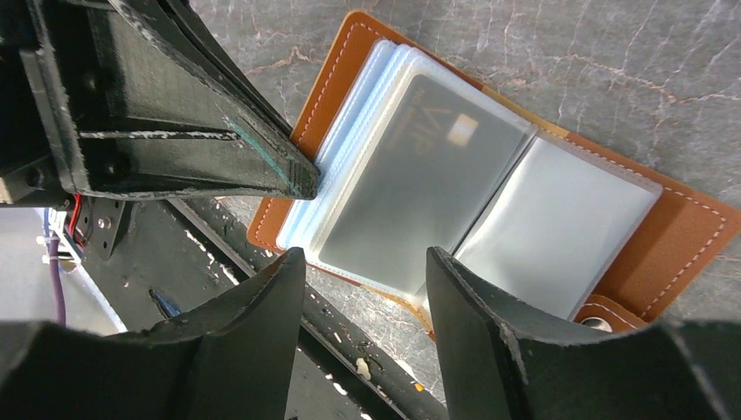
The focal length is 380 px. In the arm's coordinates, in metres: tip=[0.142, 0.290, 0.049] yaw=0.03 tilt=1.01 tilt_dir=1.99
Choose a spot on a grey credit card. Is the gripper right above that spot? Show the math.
Grey credit card: at (448, 146)
Where the gripper would land: (379, 252)
Gap right in the image ≈ 0.031 m
Gap up in the image ≈ 0.041 m
Image right, in the arm's axes = (cos(yaw), sin(yaw)) = (cos(0.03), sin(0.03)) = (1.000, 0.030)
Image up, in the arm's axes = (-sin(yaw), cos(yaw)) = (-0.030, 1.000)
Move = gap right * image right + gap up * image up = 0.031 * (1.000, 0.030) + 0.041 * (-0.030, 1.000) = (0.030, 0.042) m
New position = tip + move = (0.142, 0.290) + (0.030, 0.042) = (0.172, 0.332) m
Length of the move = sqrt(0.030^2 + 0.042^2) = 0.052 m
Lined up (within 0.02 m)? 0.052 >= 0.02, so no
